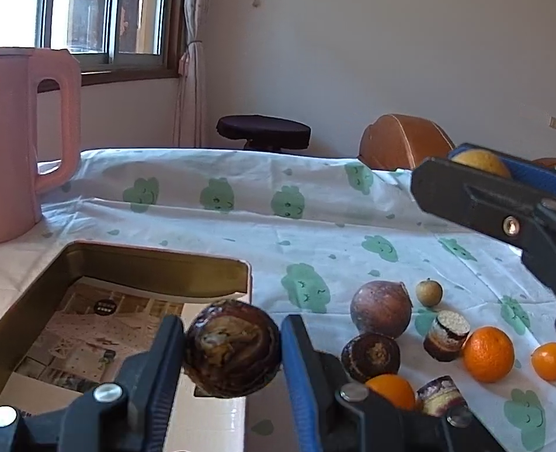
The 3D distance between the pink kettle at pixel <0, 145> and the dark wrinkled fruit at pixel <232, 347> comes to 0.34m.
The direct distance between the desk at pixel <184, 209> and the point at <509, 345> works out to 0.37m.
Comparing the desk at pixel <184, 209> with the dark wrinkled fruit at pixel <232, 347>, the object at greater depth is the desk.
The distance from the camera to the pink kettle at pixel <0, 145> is 0.28m.
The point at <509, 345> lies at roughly 0.23m from the camera.
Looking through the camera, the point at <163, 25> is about 1.98m away.
